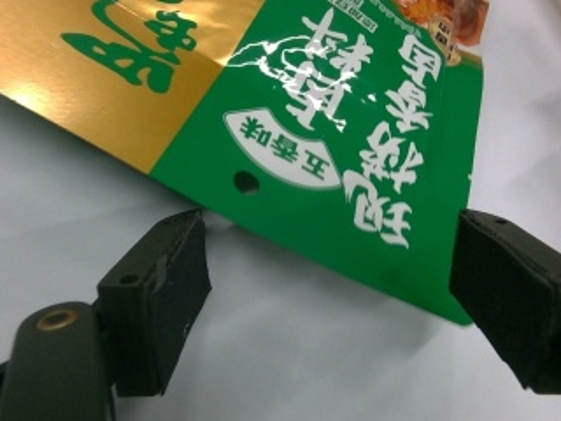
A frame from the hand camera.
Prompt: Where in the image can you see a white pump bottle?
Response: White pump bottle not found.

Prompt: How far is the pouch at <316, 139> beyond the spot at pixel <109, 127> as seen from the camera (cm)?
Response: 2.7 centimeters.

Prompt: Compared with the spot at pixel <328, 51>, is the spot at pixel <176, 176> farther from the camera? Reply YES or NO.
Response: NO.

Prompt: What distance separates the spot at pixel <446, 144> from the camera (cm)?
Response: 15.5 centimeters.

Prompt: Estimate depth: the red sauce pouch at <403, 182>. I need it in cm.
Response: Not in frame.

